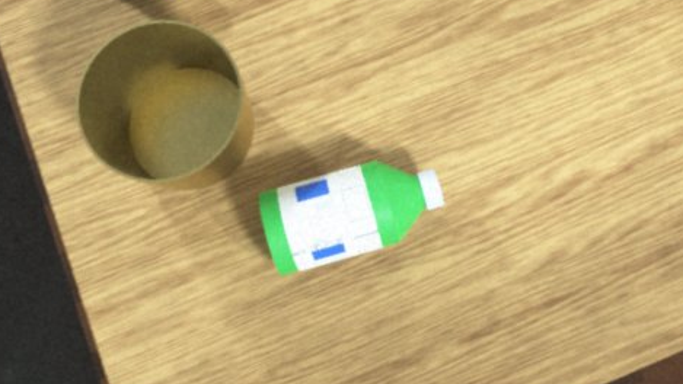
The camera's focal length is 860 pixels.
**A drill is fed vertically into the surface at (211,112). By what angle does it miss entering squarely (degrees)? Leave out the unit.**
0

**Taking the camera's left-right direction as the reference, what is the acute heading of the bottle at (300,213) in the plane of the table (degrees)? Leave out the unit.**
15

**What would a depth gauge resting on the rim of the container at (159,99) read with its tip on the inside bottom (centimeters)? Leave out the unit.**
10.0

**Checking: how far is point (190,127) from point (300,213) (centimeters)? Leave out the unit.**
14.5

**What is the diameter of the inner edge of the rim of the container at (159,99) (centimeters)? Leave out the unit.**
11.9

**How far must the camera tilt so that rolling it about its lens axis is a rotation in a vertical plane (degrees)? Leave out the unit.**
82

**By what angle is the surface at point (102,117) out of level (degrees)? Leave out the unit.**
86

